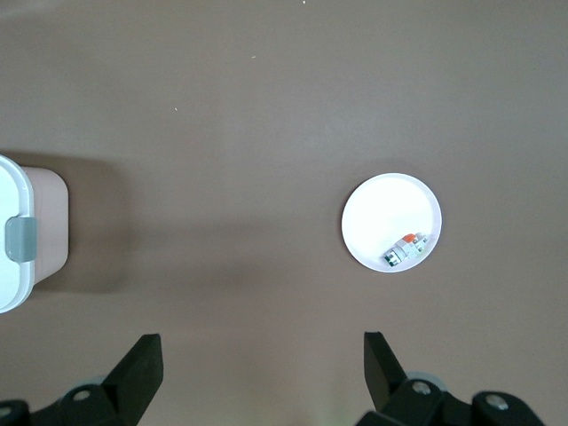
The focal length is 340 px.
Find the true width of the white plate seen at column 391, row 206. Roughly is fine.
7 in

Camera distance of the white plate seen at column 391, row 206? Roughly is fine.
25 in

